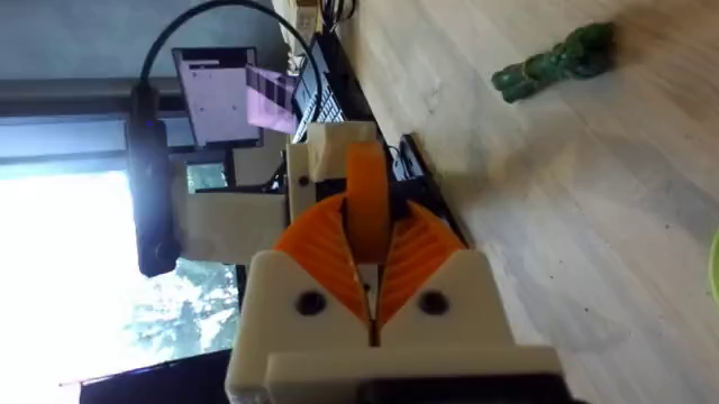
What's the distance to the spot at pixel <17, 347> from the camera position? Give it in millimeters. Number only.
2305
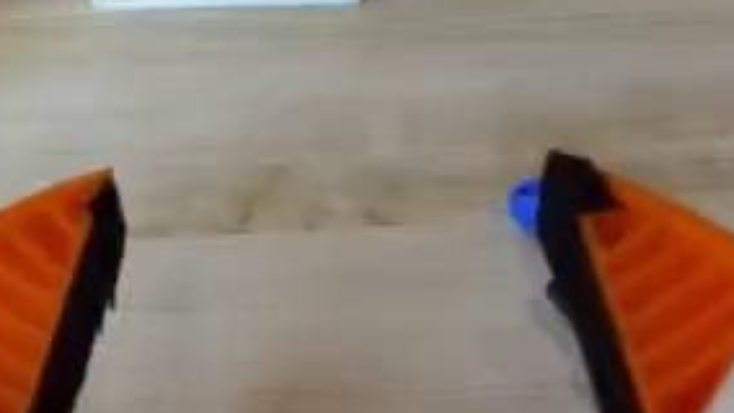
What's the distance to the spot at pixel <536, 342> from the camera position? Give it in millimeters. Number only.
483
